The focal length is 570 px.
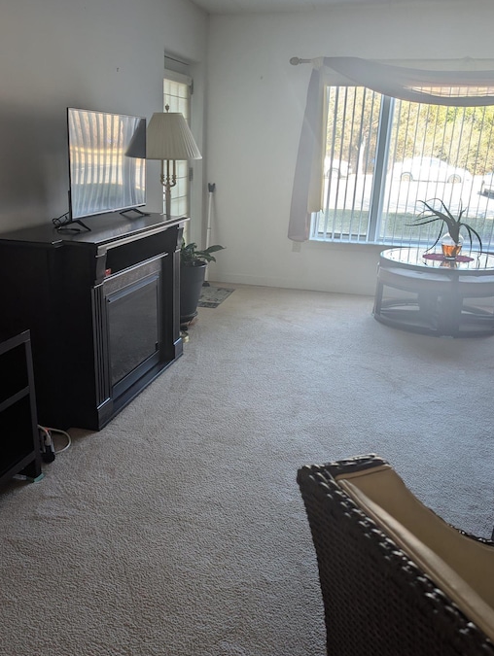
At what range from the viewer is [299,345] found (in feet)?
13.1

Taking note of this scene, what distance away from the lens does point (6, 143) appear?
8.63 ft

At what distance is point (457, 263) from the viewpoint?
14.2 ft

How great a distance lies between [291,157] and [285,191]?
0.99 ft

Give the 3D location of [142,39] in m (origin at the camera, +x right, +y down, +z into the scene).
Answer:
(-0.71, -1.94, 3.94)

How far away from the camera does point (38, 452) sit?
223cm

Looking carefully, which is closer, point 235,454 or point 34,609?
point 34,609

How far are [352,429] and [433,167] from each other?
316 centimetres

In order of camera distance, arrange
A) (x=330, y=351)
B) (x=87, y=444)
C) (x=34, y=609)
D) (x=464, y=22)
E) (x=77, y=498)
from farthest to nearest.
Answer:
(x=464, y=22), (x=330, y=351), (x=87, y=444), (x=77, y=498), (x=34, y=609)

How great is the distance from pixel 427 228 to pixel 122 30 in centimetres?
306

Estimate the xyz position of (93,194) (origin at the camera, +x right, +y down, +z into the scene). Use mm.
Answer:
(-765, -664, 2871)

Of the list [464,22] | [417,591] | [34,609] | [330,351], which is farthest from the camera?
[464,22]

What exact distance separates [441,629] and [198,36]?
5.21 meters

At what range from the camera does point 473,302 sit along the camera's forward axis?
5.17 metres

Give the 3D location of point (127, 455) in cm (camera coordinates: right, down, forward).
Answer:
(-52, 56, 248)

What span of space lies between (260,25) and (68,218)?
3.08 metres

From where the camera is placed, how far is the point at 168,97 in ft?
15.6

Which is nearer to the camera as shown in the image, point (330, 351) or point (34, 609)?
point (34, 609)

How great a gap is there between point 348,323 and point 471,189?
1700 millimetres

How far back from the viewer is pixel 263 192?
5.47 metres

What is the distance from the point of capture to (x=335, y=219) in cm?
543

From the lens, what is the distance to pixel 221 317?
457cm
